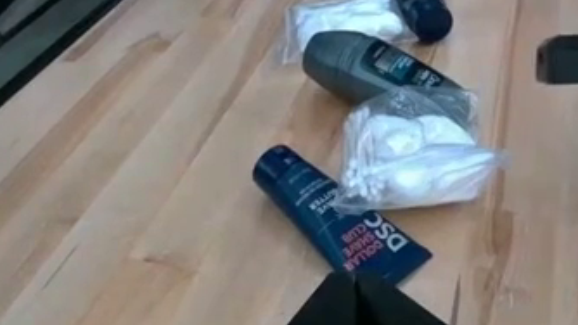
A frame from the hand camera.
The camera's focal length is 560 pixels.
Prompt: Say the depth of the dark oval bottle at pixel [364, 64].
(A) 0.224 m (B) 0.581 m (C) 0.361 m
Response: C

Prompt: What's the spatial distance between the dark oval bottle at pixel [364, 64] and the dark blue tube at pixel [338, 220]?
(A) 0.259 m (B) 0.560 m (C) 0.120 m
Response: C

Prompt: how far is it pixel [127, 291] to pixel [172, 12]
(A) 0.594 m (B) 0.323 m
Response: B

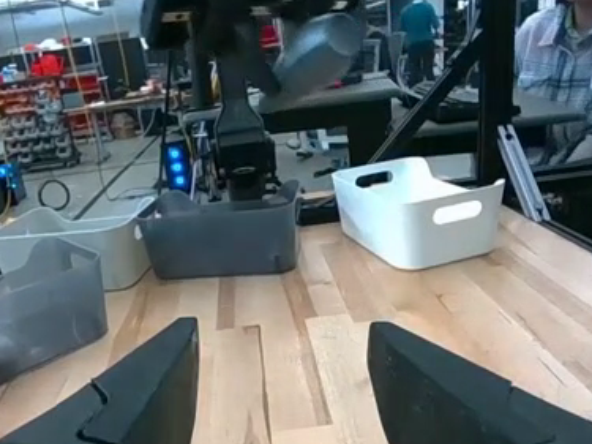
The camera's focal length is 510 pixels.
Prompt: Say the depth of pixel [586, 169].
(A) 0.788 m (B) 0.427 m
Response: A

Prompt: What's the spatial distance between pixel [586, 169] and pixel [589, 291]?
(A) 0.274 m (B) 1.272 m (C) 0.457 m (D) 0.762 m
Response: C

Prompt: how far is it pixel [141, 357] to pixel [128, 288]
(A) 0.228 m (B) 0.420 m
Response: B

